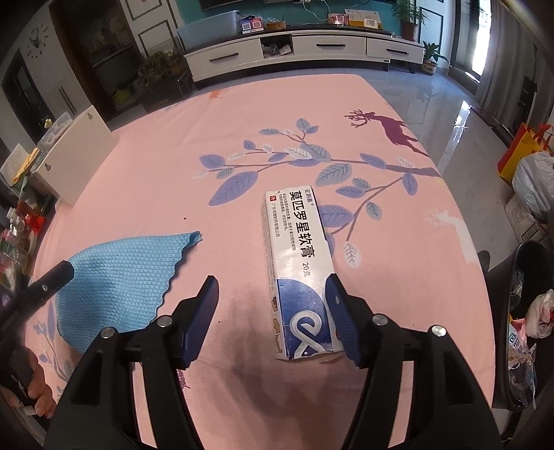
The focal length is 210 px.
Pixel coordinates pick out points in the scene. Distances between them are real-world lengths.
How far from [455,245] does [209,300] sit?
0.681 ft

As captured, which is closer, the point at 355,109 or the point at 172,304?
the point at 172,304

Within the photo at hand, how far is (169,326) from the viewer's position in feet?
0.228

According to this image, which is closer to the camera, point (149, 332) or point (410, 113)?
point (149, 332)

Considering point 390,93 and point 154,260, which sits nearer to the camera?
point 154,260

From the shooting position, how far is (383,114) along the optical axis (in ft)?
0.840

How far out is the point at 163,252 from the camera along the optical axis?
0.178 m

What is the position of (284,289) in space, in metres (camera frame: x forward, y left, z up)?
(0.135, -0.006, -0.043)

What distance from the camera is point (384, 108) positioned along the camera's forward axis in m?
0.265

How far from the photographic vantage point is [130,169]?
27.9cm

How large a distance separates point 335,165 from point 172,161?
0.214 m

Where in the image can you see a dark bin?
(519, 328)

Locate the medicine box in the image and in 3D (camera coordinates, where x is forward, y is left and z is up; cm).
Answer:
[301, 270], at (14.2, -1.8, -3.1)

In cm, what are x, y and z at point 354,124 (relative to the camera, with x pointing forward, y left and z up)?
(24.8, -10.7, 13.4)

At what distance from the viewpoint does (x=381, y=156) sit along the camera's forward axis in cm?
21.2

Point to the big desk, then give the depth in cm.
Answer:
[172,166], 25.6 cm

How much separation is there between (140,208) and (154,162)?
0.285 ft

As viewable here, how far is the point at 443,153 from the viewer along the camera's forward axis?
734mm

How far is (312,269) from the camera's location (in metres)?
0.141

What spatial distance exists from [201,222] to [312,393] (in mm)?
177
